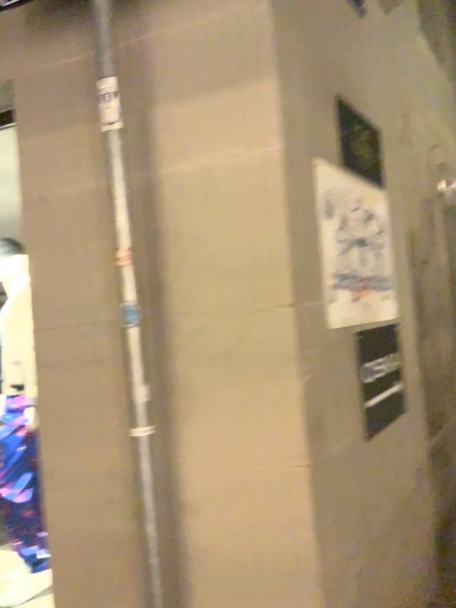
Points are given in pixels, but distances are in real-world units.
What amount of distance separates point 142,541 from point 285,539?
1.66 ft

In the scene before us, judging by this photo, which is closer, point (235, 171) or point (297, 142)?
point (235, 171)

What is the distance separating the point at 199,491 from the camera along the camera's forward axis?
5.10 ft

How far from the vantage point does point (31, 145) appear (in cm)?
176

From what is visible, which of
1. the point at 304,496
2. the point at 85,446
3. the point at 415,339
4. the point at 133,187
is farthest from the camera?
the point at 415,339

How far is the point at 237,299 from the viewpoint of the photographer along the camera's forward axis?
154 centimetres

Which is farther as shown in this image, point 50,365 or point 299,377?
point 50,365

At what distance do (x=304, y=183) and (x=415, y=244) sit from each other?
2.30 ft

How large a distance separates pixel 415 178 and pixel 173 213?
1.14 meters

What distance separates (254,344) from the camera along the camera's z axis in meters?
1.53

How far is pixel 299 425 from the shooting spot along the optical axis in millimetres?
1516

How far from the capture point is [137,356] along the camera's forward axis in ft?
5.46

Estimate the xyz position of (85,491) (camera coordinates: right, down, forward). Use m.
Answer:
(-0.47, 0.64, 1.69)

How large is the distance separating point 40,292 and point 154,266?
0.41 meters

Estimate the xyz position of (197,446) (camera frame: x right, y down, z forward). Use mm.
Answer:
(-91, 457, 1560)

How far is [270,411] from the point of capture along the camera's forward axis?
59.9 inches

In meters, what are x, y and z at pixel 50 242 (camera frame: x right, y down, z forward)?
(-0.60, -0.19, 1.72)

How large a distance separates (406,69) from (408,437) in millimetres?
1598

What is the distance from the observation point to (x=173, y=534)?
1.60 meters

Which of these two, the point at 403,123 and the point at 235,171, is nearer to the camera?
the point at 235,171

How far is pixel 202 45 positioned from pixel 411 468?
1595 millimetres

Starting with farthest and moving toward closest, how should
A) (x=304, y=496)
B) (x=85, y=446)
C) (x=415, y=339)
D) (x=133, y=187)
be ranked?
1. (x=415, y=339)
2. (x=85, y=446)
3. (x=133, y=187)
4. (x=304, y=496)

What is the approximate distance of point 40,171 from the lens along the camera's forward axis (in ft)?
5.72
